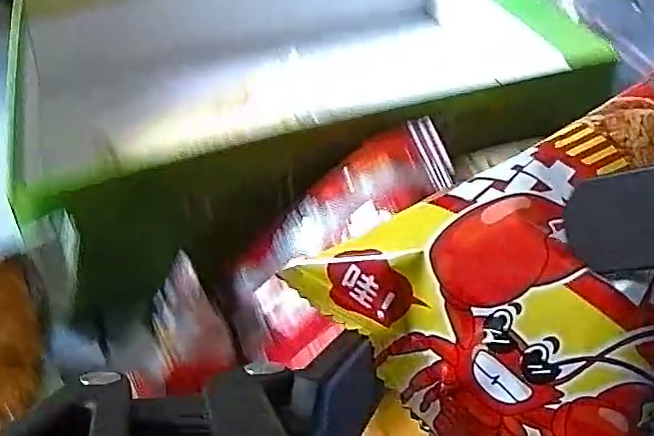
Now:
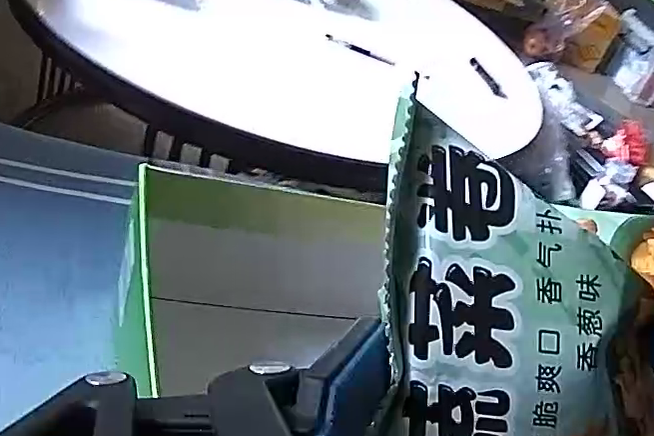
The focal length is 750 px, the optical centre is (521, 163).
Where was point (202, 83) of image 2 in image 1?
out of view
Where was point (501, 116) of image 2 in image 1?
out of view
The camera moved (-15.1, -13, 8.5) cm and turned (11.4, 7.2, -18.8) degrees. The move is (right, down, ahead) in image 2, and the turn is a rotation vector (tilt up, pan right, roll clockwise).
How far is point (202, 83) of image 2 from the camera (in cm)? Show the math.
In image 1: out of view, so can't triangulate
Depth ≈ 64.7 cm
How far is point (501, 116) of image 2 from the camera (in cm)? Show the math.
In image 1: out of view, so can't triangulate
Depth ≈ 93.1 cm
